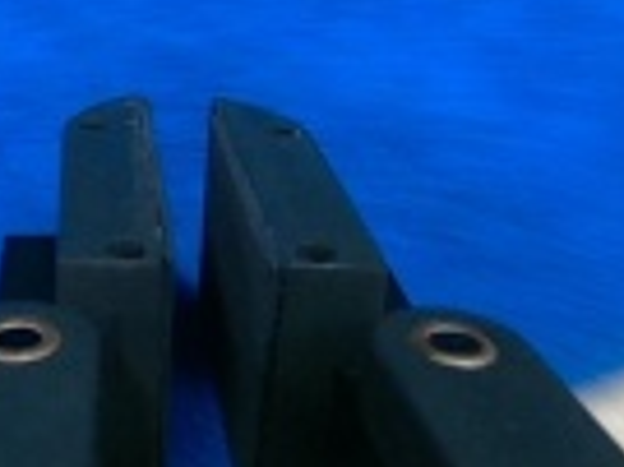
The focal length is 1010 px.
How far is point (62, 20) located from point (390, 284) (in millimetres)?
75

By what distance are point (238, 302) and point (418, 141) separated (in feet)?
0.18

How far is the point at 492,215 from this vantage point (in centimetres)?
13.3

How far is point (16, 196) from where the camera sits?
0.393 feet

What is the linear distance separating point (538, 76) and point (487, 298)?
0.115 feet

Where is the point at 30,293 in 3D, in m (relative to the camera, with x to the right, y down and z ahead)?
(-0.024, 0.005, 0.082)

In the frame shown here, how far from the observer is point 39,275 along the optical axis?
0.09 metres

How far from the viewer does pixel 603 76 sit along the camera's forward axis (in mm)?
147

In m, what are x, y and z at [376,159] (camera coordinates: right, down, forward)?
(0.008, -0.010, 0.133)

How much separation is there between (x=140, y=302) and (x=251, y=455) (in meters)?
0.02

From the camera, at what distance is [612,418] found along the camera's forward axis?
125 mm

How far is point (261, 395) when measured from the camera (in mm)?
80

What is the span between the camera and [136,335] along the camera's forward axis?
78mm

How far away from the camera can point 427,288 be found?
0.13 metres

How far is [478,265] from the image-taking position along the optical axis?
130 mm

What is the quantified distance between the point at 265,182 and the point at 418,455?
31 millimetres

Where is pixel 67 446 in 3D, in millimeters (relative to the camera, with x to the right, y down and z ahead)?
(-15, 13, 60)
